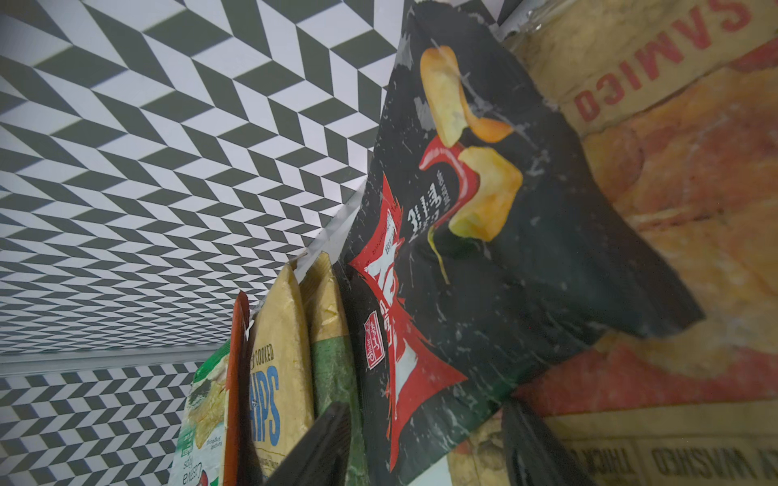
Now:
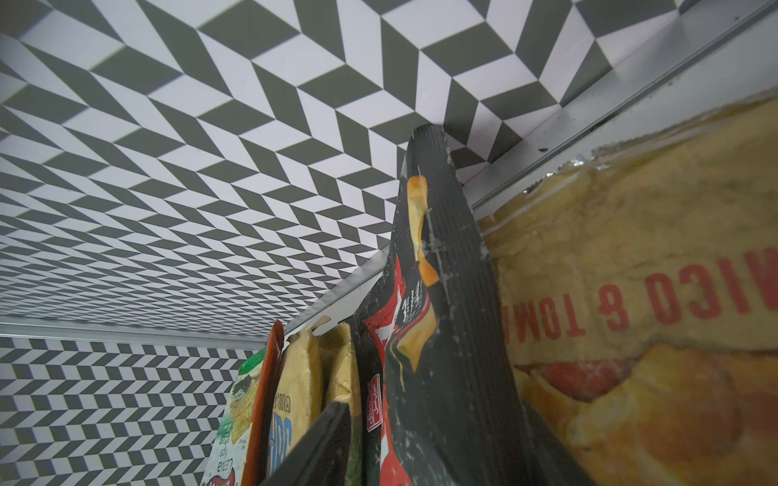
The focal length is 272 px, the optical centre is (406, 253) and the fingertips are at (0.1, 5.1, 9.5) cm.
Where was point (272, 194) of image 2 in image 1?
[228, 135]
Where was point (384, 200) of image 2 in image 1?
[347, 138]
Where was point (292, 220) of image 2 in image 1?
[252, 171]
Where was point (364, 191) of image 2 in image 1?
[326, 128]
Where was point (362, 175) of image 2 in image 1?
[324, 108]
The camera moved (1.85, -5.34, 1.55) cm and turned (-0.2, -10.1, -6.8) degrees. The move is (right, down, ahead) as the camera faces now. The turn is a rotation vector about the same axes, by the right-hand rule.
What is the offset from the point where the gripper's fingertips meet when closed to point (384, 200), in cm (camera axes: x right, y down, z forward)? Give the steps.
In image 1: (347, 138)
Lens distortion: small
Corrected for the turn = (347, 138) rotated by (0.2, 10.1, 6.8) degrees = (409, 136)
Shift in y = 136 - 200 = -64 px
Pixels from centre = 136 - 253 = -117 px
Depth = (focal length · move down - pixels from centre · move ahead) / shift = (272 · (-5.34) - (-117) · 1.55) / (-64) = (-1452.48 - (-181.35)) / (-64) = -1271.13 / (-64) = 19.9 cm
Right of the camera ≈ -1.6 cm
Down from the camera ≈ -3.6 cm
From the fingertips = (right, down, depth) - fingertips = (-1.6, -3.6, 19.9) - (0.1, 5.1, 9.5) = (-1.7, -8.7, 10.4) cm
Between the fingers? no
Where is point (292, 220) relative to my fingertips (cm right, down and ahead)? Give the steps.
In image 1: (252, 171)
Lens distortion: small
Corrected for the turn = (252, 171) rotated by (0.2, 10.1, 6.8) degrees = (320, 162)
Shift in y = 162 - 220 = -58 px
Pixels from centre = 162 - 253 = -91 px
Depth = (focal length · move down - pixels from centre · move ahead) / shift = (272 · (-5.34) - (-91) · 1.55) / (-58) = (-1452.48 - (-141.05)) / (-58) = -1311.43 / (-58) = 22.6 cm
Right of the camera = (x - centre x) · depth / focal length = (292 - 406) · 22.6 / 272 = -9.5 cm
Down from the camera = (y - centre y) · depth / focal length = (220 - 253) · 22.6 / 272 = -2.7 cm
From the fingertips = (right, down, depth) - fingertips = (-9.5, -2.7, 22.6) - (0.1, 5.1, 9.5) = (-9.6, -7.8, 13.1) cm
Between the fingers? no
